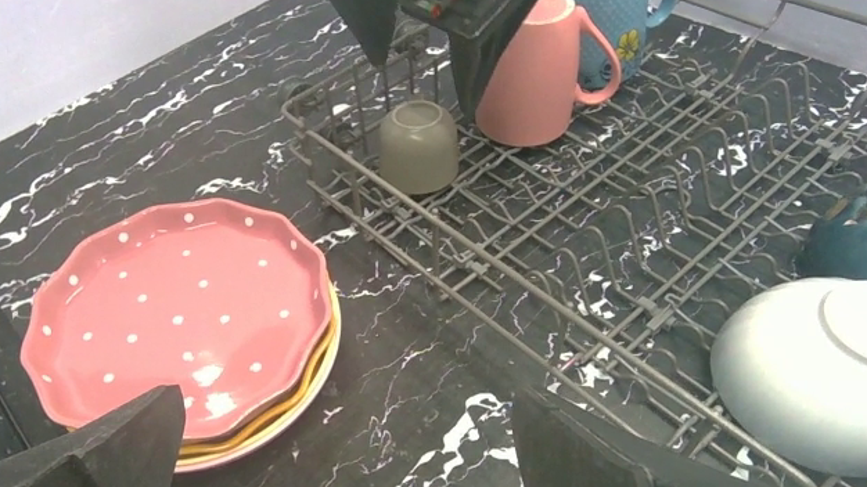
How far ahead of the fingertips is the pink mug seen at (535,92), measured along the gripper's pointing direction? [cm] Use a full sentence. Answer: Along where the gripper points, the separation between its tips and the pink mug seen at (535,92) is 35.6 centimetres.
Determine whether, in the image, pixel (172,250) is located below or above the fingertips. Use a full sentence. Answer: Pixel (172,250) appears above the fingertips in the image.
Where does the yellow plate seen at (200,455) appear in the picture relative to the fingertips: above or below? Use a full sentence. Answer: In the picture, the yellow plate seen at (200,455) is below the fingertips.
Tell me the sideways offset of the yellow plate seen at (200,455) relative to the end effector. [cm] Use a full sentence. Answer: I need to move sideways to line up with the yellow plate seen at (200,455), and the move is 8.1 centimetres left.
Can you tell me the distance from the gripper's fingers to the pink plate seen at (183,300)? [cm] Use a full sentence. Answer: From the fingertips, the distance to the pink plate seen at (183,300) comes to 27.8 centimetres.
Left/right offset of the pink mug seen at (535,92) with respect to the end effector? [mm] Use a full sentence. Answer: The horizontal offset in the image from the tool tip to the pink mug seen at (535,92) is 155 millimetres right.
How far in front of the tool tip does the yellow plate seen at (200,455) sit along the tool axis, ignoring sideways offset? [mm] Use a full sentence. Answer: The axial distance from the jaws to the yellow plate seen at (200,455) is 84 millimetres.
